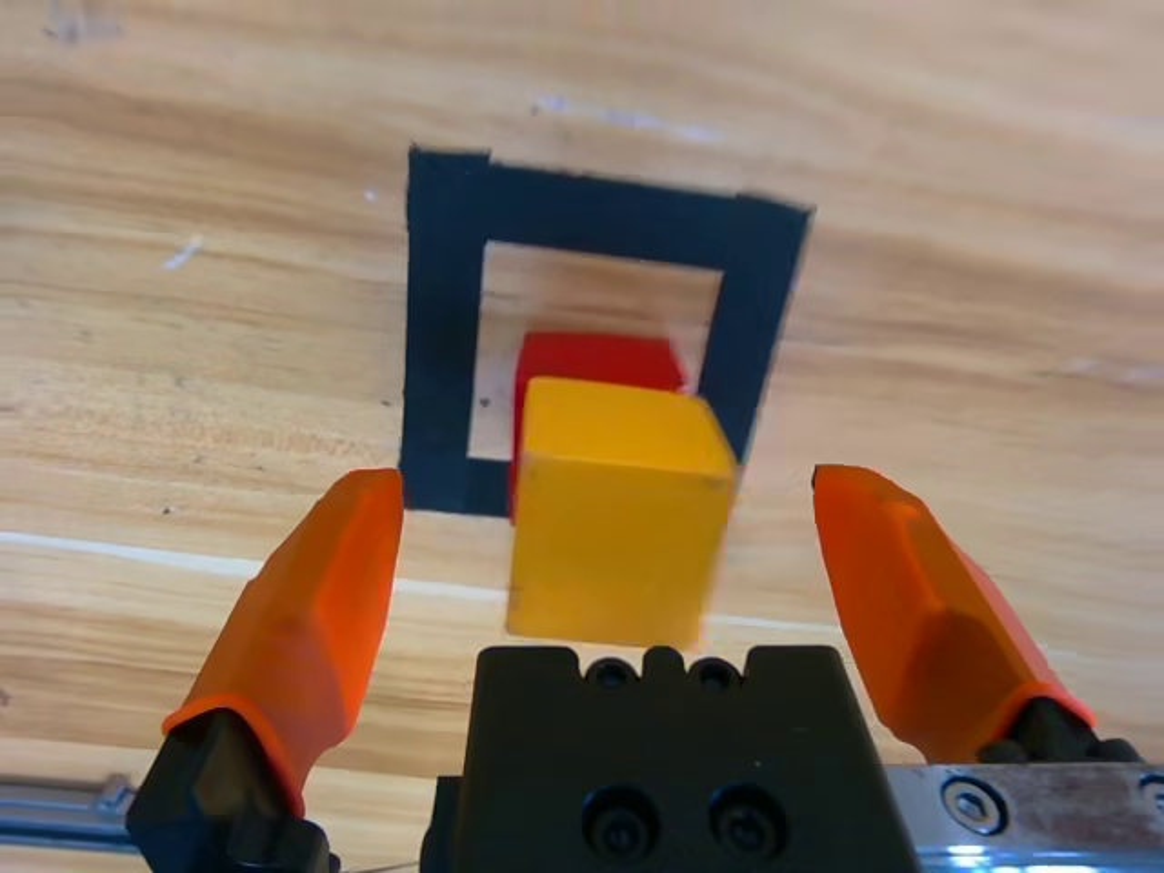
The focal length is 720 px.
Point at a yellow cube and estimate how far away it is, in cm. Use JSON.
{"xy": [628, 468], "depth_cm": 12.4}
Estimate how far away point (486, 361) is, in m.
0.198
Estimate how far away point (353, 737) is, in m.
0.260
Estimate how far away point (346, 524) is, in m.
0.115
